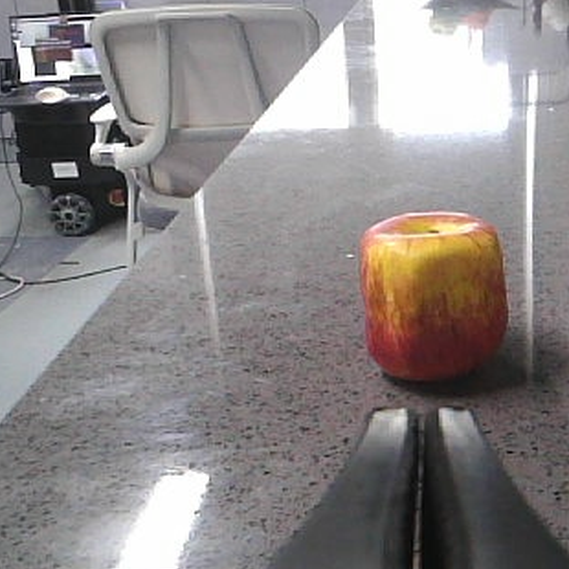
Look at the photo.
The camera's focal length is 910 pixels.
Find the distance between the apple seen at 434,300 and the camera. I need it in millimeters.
Close to 367 mm.
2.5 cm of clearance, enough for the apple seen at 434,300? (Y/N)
N
